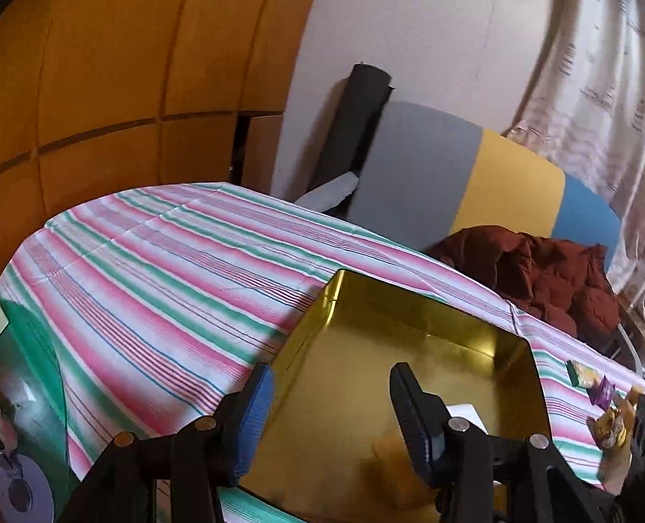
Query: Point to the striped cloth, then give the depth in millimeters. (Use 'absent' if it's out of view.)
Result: (161, 265), 368 mm
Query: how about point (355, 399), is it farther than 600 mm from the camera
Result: no
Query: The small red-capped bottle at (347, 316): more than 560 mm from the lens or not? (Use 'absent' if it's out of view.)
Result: absent
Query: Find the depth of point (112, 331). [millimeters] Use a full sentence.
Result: The depth at point (112, 331) is 251 mm.
